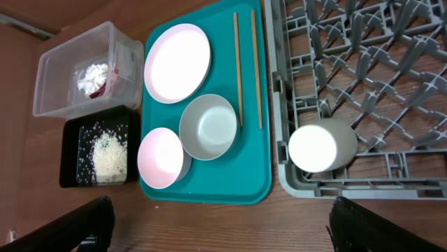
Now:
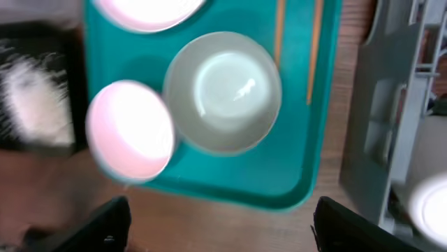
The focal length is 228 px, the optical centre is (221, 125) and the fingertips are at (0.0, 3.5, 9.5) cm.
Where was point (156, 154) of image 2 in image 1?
[173, 171]
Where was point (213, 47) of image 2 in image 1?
[204, 104]
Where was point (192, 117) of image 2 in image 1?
[196, 146]
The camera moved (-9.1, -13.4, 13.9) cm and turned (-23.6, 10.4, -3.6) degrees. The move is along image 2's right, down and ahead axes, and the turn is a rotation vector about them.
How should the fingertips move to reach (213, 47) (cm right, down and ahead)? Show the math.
Same point in image 1: (204, 104)
Lens distortion: small
Without the rotation = (204, 104) rotated by (23.6, -10.4, 3.6) degrees = (160, -6)
Shift in x = 160 - 213 = -53 px
Pixels from centre = 160 - 221 = -61 px
Depth = (focal length * move right - pixels from centre * move ahead) / shift = (228 * (-9.1) - (-61) * 13.9) / (-53) = (-2074.8 - (-847.9)) / (-53) = -1226.9 / (-53) = 23.1 cm
Right of the camera = (x - centre x) * depth / focal length = (213 - 221) * 23.1 / 228 = -0.8 cm
Down from the camera = (y - centre y) * depth / focal length = (47 - 125) * 23.1 / 228 = -7.9 cm
From the fingertips = (right, down, depth) - fingertips = (-0.8, -7.9, 23.1) - (0.0, 3.5, 9.5) = (-0.8, -11.4, 13.6) cm
Is that point where the fingertips would close? no
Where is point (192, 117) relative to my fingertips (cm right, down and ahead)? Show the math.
Same point in image 1: (196, 146)
Lens distortion: small
Without the rotation = (196, 146) rotated by (23.6, -10.4, 3.6) degrees = (151, 45)
Shift in y = 45 - 117 = -72 px
Pixels from centre = 45 - 125 = -80 px
Depth = (focal length * move down - pixels from centre * move ahead) / shift = (228 * (-13.4) - (-80) * 13.9) / (-72) = (-3055.2 - (-1112)) / (-72) = -1943.2 / (-72) = 27.0 cm
Right of the camera: about -3.5 cm
Down from the camera: about -0.8 cm
From the fingertips = (right, down, depth) - fingertips = (-3.5, -0.8, 27.0) - (0.0, 3.5, 9.5) = (-3.5, -4.3, 17.5) cm
Is that point where the fingertips would close? no
